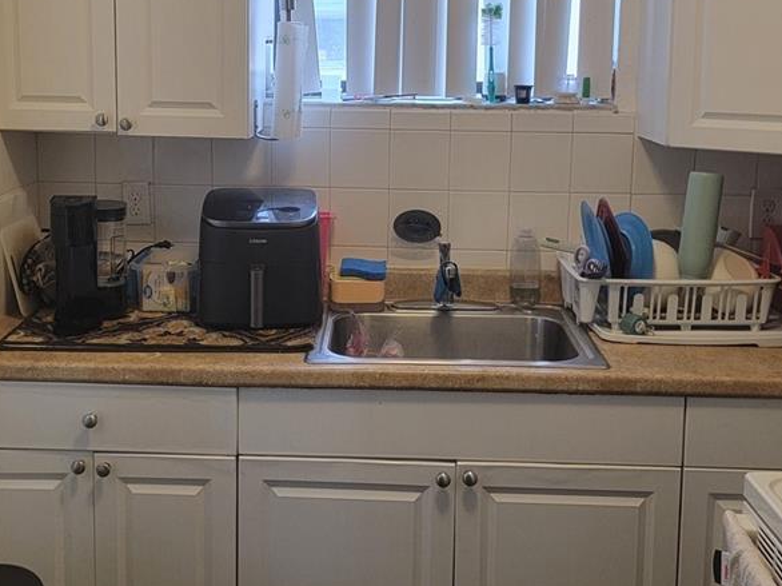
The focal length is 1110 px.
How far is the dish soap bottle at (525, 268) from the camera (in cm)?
279.7
